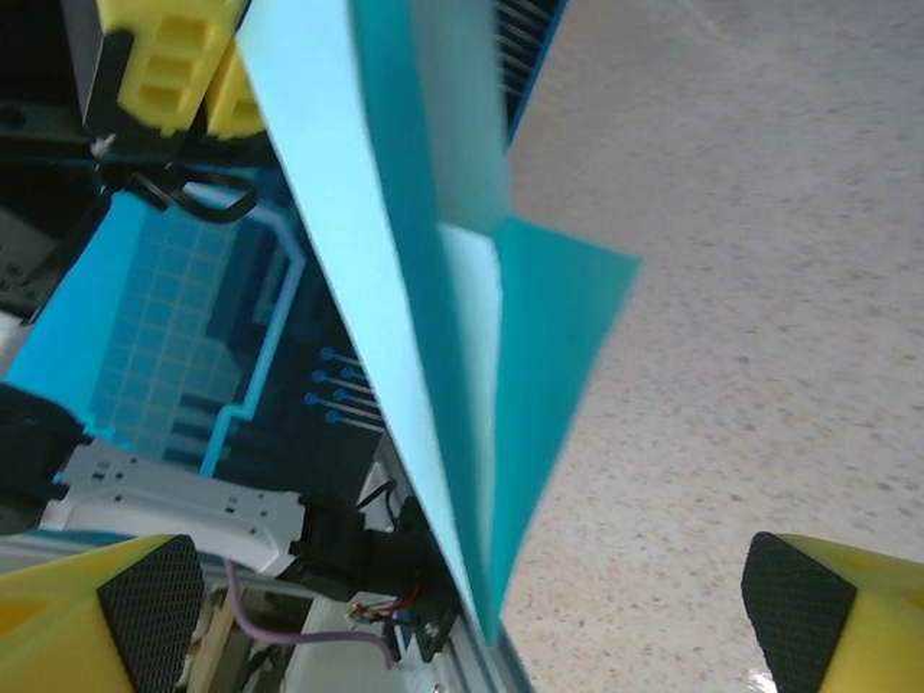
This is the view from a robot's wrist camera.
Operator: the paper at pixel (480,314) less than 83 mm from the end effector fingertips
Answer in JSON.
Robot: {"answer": true}
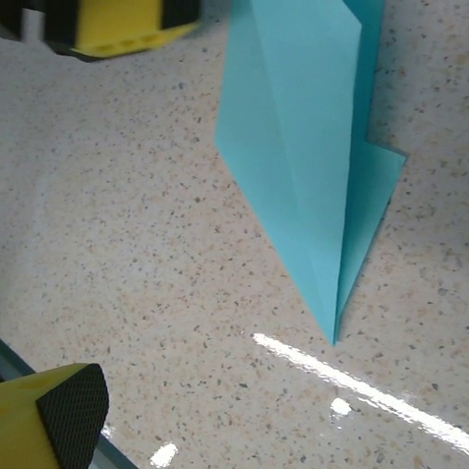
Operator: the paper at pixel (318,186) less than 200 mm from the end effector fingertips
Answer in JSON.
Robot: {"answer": true}
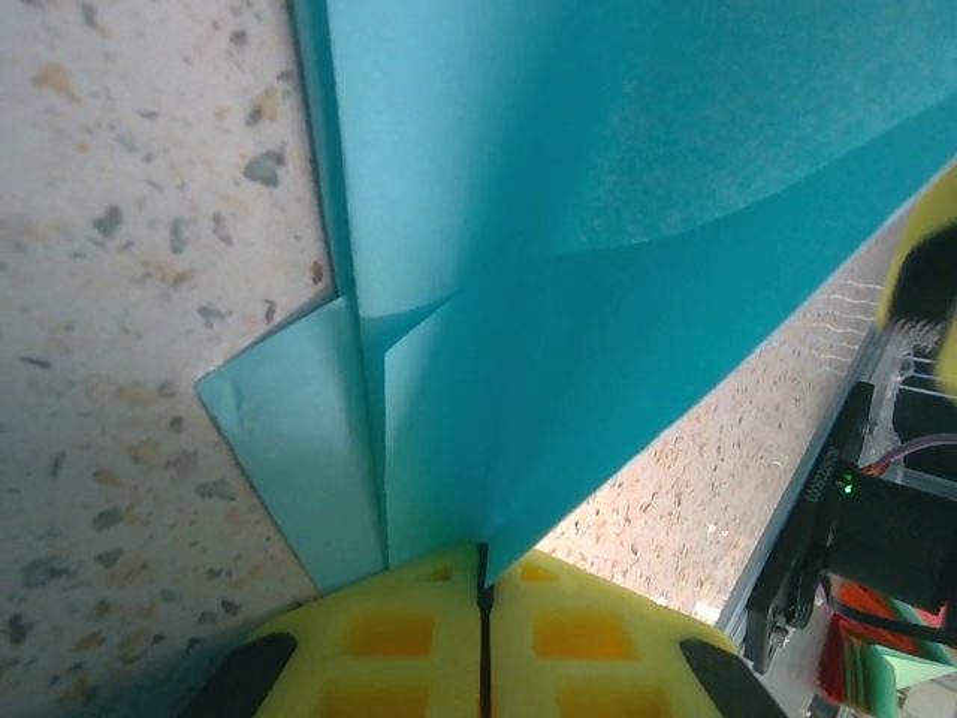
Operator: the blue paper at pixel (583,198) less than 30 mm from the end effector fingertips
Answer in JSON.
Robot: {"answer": false}
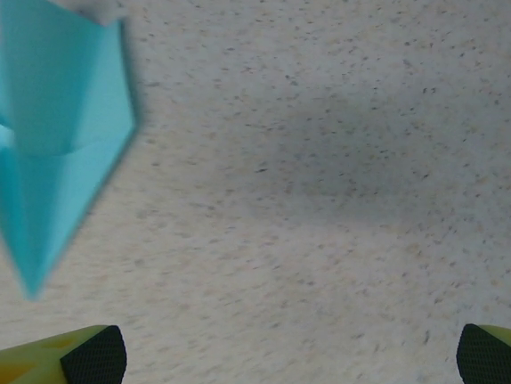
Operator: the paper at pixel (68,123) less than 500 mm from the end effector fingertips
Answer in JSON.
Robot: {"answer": true}
